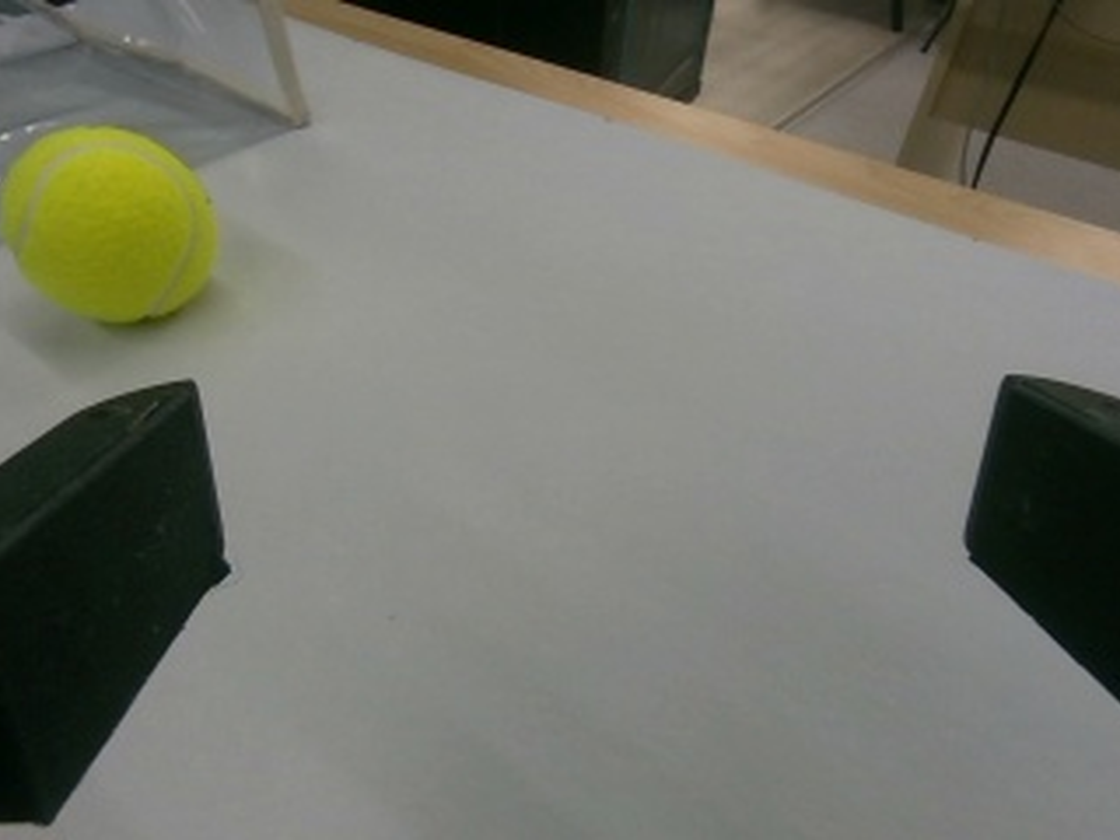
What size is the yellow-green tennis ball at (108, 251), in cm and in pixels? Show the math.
True span: about 6.3 cm
Endpoints: (108, 127), (108, 320)
Apparent span = 320 - 127 = 193 px
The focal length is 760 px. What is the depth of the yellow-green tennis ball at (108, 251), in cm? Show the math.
Depth = focal length * true span / apparent span = 760 * 6.3 / 193 = 24.8 cm
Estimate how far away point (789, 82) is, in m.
2.272
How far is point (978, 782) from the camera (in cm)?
17.5
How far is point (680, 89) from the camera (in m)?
2.023
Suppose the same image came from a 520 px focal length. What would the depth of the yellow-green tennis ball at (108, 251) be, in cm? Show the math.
Depth = focal length * true span / apparent span = 520 * 6.3 / 193 = 17.0 cm
